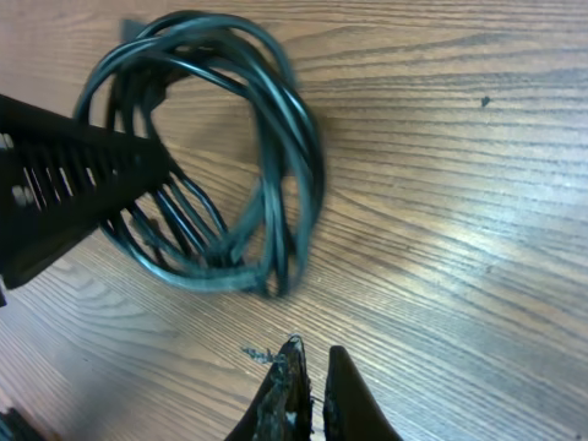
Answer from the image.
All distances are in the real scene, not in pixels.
The estimated distance from the spot at (395, 315) to the spot at (314, 292) is 6.3 centimeters.
In terms of distance to the camera, between the spot at (397, 92) and the spot at (108, 358) the larger belongs to the spot at (108, 358).
The distance between the lens and the spot at (376, 240) is 27.1 centimeters.
